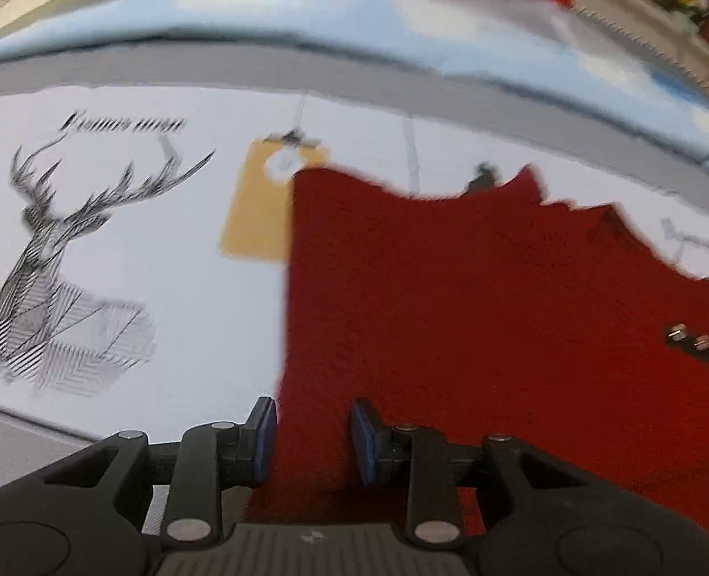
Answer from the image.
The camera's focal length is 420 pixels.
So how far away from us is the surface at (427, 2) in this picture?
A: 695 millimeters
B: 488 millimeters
B
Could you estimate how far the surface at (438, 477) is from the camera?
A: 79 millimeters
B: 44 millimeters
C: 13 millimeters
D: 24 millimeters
A
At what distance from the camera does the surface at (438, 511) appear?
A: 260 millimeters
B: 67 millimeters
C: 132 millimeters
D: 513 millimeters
B
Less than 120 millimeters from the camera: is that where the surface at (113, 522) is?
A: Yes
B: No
A
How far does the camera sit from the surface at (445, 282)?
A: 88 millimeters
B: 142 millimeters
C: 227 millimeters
C
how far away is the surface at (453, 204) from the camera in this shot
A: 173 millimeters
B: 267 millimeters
B
